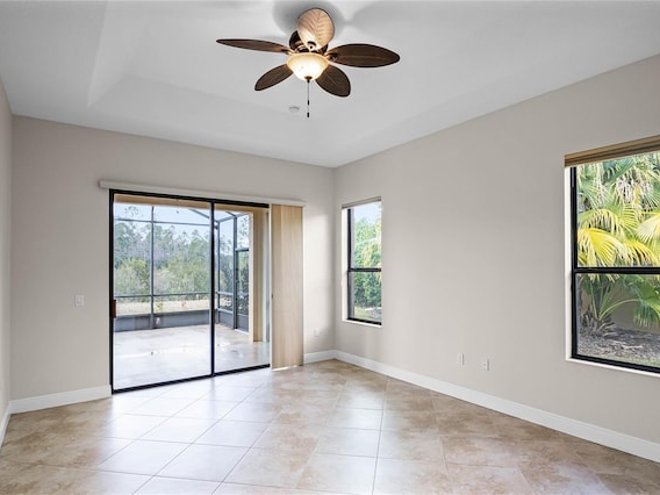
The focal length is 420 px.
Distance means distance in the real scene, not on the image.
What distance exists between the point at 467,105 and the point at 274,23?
1886mm

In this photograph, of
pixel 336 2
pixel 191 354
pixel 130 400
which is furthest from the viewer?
pixel 191 354

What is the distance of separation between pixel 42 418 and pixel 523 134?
506 cm

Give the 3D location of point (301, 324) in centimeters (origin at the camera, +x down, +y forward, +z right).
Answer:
(107, 585, -39)

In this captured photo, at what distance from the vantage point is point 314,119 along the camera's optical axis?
5.14m

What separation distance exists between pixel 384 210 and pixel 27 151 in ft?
12.6

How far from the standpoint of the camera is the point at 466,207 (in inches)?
168

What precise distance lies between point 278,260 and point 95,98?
2760 millimetres

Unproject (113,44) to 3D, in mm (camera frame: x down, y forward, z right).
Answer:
(-1513, 3197, -1613)

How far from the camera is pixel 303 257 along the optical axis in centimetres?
593

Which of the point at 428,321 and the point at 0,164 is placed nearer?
the point at 0,164

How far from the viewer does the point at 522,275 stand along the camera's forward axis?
3.74 m

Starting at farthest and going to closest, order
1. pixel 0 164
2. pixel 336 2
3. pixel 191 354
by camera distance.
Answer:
pixel 191 354, pixel 0 164, pixel 336 2

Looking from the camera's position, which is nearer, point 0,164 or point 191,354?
point 0,164

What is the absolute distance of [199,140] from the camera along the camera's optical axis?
4.94 meters

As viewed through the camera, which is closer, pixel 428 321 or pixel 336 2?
pixel 336 2

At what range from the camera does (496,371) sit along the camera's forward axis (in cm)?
392

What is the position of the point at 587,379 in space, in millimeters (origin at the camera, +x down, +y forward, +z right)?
(1049, 3259, 2049)

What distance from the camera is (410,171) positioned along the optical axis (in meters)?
4.96

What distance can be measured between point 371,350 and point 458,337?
148cm

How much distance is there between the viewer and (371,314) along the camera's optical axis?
5.65 m

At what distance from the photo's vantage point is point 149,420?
382cm

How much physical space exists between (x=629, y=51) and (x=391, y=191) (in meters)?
2.80
